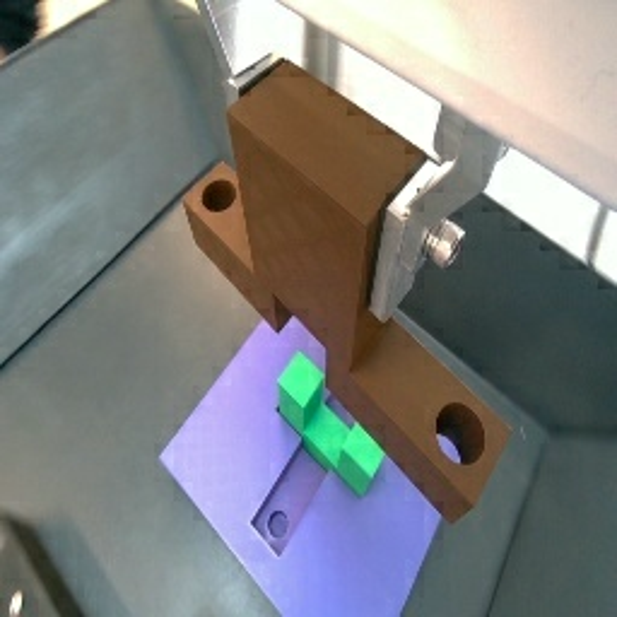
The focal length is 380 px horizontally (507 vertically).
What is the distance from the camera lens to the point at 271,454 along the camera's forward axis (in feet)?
1.175

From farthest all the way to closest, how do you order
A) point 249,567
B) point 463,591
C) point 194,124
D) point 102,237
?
point 194,124 > point 102,237 > point 463,591 > point 249,567

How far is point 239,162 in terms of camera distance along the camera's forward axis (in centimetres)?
13.8

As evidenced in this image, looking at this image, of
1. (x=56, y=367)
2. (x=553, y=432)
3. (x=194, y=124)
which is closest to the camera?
(x=553, y=432)

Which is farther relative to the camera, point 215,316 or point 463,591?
point 215,316

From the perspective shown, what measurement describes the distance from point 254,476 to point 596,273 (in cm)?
33.2

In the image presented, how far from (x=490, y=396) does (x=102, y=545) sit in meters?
0.439

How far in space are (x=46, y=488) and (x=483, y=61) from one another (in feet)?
1.563

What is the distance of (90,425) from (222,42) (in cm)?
39.6

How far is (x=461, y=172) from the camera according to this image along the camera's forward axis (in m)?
0.094

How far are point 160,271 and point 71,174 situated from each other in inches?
5.57

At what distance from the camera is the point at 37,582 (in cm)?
31.6

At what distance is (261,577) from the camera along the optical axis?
31.5cm

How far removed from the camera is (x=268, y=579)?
31.4cm

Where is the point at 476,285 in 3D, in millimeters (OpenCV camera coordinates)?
(191, -19, 411)

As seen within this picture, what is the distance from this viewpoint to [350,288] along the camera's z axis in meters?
0.126

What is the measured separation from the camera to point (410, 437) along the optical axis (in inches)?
6.01

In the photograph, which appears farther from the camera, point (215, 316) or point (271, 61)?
point (215, 316)

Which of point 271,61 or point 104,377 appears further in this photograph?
point 104,377

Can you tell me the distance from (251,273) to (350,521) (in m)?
0.224

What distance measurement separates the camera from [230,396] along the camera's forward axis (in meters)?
0.381

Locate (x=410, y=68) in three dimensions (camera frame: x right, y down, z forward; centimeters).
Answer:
(2.1, -3.5, 7.3)

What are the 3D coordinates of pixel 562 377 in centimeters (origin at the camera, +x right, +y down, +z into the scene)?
(26.9, 5.3, 38.4)
